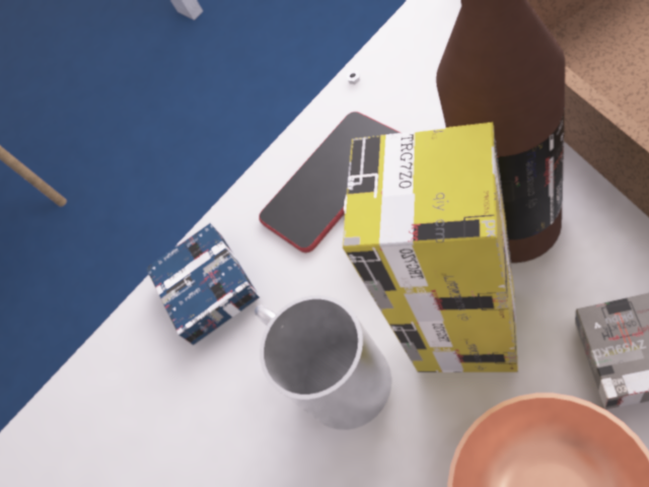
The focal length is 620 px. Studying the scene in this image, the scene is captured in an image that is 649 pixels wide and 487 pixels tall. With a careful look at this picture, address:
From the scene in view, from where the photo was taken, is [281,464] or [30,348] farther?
[30,348]

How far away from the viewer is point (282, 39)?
191.3 cm

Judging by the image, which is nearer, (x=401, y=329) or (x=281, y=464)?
(x=401, y=329)

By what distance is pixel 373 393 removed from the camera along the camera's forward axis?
0.46m

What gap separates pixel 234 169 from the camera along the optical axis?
5.627 feet

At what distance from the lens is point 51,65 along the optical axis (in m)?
2.23

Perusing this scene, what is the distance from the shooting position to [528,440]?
0.44 m

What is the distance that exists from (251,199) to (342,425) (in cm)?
25.6

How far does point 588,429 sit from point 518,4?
27.7 centimetres

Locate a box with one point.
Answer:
(201, 284)

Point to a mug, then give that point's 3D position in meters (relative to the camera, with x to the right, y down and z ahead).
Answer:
[320, 358], at (-0.003, 0.096, 0.520)

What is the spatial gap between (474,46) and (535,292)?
0.761 feet

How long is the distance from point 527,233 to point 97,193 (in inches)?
63.10

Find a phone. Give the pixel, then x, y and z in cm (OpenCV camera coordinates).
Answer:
(318, 186), at (-0.5, -5.5, 60.2)

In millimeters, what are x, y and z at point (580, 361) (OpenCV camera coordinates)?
(190, 87, 459)

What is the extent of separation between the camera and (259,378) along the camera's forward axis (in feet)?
1.75

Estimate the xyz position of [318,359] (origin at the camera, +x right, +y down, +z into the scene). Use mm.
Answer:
(-5, 97, 521)

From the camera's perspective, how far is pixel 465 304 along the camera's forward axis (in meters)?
0.37

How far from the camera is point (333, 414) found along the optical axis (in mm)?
449
